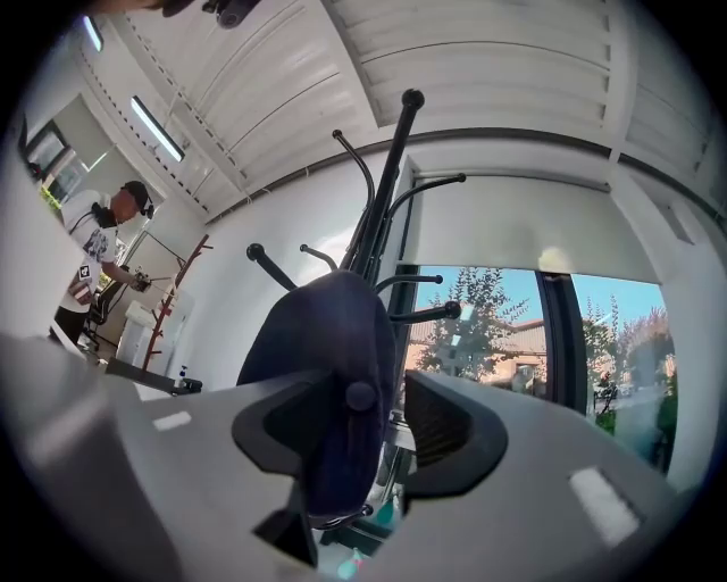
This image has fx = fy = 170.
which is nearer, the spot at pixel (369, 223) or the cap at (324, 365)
the cap at (324, 365)

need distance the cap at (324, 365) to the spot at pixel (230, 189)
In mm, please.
2882 mm

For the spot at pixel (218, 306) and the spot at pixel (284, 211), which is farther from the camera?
the spot at pixel (284, 211)

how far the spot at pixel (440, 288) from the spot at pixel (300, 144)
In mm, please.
1718 mm

